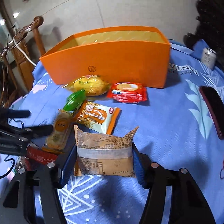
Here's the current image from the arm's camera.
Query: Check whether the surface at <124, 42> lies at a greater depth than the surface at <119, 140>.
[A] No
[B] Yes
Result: B
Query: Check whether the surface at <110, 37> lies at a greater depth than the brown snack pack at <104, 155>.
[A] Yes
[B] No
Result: A
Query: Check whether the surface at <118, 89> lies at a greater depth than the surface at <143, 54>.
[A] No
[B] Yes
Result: B
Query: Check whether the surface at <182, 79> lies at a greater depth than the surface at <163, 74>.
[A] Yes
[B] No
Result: A
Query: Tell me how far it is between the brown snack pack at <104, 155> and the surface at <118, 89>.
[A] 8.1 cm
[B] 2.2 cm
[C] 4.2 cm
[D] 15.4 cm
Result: D
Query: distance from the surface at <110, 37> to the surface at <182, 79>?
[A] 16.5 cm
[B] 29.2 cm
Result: B
